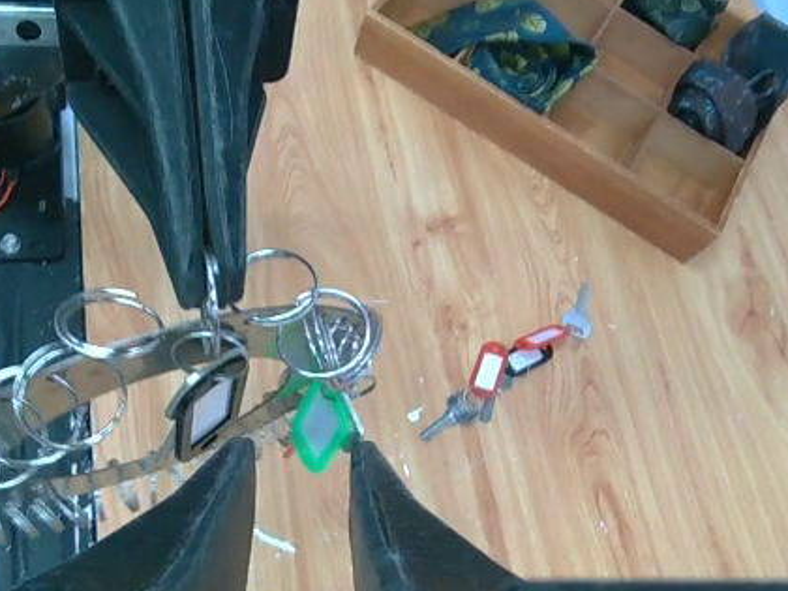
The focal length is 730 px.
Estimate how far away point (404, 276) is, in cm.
57.6
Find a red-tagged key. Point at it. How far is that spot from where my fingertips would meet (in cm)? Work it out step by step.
Where the fingertips would meet: at (300, 459), depth ≈ 14.9 cm
Red-tagged key: at (484, 385), depth ≈ 54.9 cm
Ahead = object depth - fingertip depth = 54.9 - 14.9 = 40.0 cm
Right of the fingertips ≈ 12.1 cm
Down from the fingertips ≈ -0.3 cm
Straight-line distance = √(ahead² + right² + down²) = √(40.0² + 12.1² + (-0.3)²) = 41.8 cm
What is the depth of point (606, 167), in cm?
59.9
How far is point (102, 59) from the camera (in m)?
0.164
